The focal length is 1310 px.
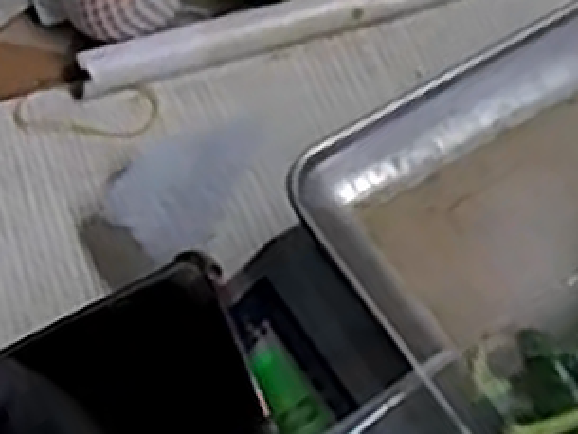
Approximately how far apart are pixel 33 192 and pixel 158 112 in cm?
7.2

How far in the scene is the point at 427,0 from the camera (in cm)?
62.4

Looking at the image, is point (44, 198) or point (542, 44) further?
point (44, 198)

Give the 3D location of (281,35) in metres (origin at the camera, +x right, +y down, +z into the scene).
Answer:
(-0.004, -0.085, 0.612)

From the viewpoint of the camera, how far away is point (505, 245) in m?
0.444

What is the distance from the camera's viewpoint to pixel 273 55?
61.5 cm

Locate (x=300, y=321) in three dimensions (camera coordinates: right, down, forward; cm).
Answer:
(0.4, 3.6, 46.3)

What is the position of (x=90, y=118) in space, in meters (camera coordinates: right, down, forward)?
(-0.092, -0.046, 0.602)

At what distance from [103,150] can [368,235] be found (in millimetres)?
195

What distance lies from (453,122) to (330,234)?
59 mm

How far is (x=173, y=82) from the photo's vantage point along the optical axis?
0.607m

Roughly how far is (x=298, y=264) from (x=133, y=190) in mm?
108

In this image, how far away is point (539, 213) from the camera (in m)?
0.450

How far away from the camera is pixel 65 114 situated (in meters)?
0.598

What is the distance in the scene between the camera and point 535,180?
456 mm

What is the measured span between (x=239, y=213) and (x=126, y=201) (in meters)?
0.048

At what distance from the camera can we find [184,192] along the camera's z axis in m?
0.547

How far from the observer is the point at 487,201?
45.0cm

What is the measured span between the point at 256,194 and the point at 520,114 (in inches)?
5.30
